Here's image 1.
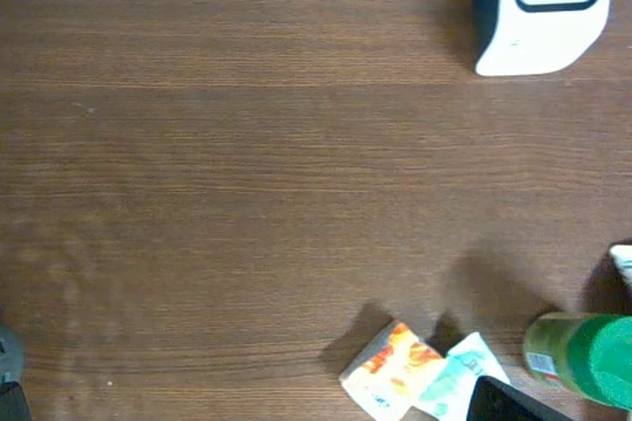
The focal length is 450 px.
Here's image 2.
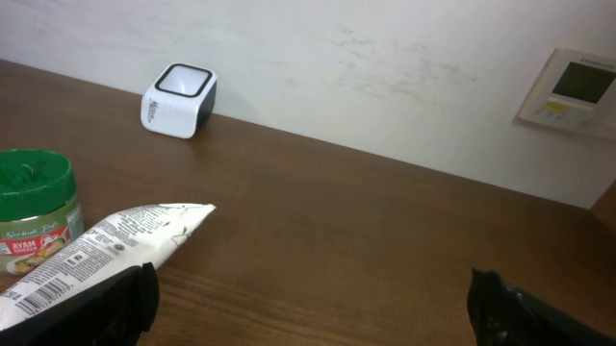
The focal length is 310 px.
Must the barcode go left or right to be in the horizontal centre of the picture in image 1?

left

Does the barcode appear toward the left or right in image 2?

left

